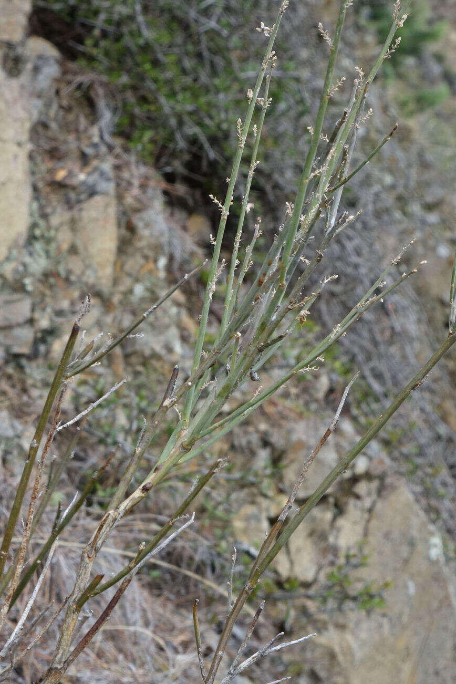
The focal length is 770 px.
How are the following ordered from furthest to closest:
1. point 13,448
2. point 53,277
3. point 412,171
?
1. point 412,171
2. point 53,277
3. point 13,448

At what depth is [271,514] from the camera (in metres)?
3.48

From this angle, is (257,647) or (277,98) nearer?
(257,647)

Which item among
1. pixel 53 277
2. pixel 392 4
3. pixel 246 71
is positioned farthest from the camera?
pixel 246 71

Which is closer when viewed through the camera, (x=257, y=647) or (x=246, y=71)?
(x=257, y=647)

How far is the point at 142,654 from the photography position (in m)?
2.38

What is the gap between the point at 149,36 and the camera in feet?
12.6

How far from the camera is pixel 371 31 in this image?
7.37m

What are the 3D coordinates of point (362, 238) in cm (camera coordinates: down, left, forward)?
(-62, -81, 479)

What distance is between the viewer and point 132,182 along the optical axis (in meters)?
3.79

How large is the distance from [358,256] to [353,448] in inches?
154

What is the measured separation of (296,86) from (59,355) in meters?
2.35

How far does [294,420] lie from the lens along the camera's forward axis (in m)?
3.73

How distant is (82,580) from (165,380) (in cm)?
251

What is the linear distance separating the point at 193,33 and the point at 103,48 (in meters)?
0.59

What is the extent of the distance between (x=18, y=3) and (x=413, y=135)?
4120mm

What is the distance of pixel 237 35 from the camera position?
432 cm

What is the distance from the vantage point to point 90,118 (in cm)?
383

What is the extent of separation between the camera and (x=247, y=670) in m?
2.94

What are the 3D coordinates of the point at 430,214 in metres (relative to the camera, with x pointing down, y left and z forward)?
(-0.98, -1.57, 6.23)

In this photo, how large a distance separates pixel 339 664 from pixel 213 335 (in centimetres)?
162

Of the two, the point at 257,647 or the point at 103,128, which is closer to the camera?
the point at 257,647

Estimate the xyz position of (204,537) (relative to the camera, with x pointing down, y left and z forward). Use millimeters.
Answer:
(790, 94, 3065)
